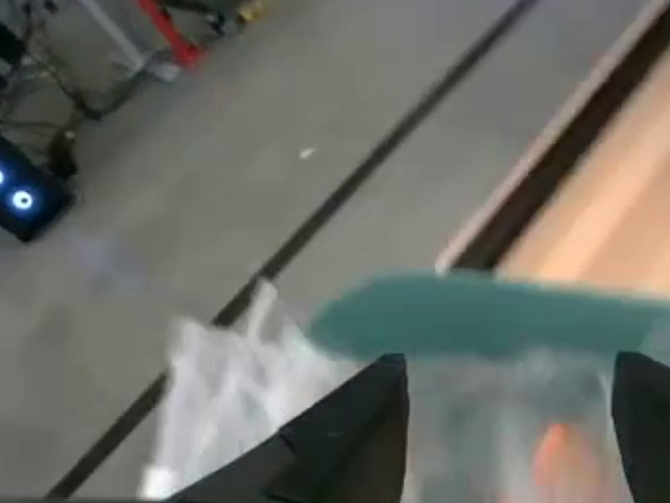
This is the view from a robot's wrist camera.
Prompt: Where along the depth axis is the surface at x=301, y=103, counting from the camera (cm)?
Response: 219.0

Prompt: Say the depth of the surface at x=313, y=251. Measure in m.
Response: 1.699

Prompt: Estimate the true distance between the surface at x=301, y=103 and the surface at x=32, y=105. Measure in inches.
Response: 66.4

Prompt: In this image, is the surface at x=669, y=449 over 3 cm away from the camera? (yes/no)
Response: Yes.

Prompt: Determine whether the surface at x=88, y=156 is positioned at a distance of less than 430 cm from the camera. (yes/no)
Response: Yes.

